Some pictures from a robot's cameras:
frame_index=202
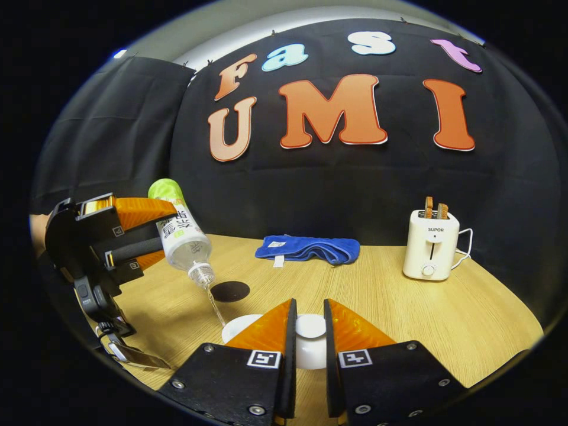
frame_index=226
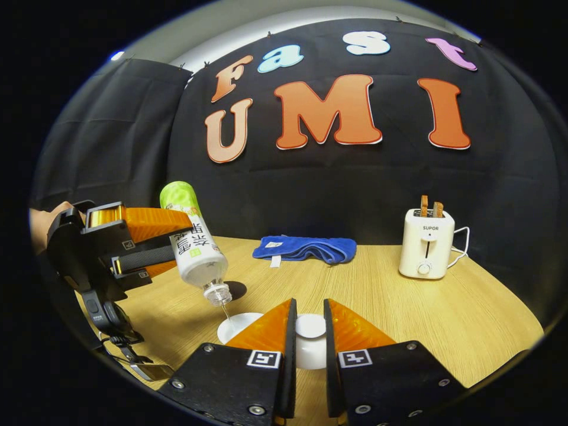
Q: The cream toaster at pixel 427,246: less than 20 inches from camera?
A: Yep.
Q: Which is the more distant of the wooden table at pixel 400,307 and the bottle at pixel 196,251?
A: wooden table
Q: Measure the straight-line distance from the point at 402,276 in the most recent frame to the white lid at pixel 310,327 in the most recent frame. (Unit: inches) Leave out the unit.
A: 14.2
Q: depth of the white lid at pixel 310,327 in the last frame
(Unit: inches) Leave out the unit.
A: 4.1
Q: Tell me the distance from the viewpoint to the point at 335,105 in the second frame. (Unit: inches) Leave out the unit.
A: 19.2
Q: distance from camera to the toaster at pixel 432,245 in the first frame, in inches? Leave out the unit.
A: 11.0
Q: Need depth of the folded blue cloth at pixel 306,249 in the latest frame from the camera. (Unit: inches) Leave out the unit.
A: 21.3
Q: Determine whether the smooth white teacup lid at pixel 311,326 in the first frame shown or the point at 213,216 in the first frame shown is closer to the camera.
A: smooth white teacup lid at pixel 311,326 in the first frame shown
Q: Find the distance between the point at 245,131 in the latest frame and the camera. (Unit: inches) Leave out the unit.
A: 26.4
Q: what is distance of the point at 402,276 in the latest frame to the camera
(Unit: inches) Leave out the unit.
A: 13.7
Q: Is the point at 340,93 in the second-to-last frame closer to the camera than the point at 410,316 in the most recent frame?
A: Nope.
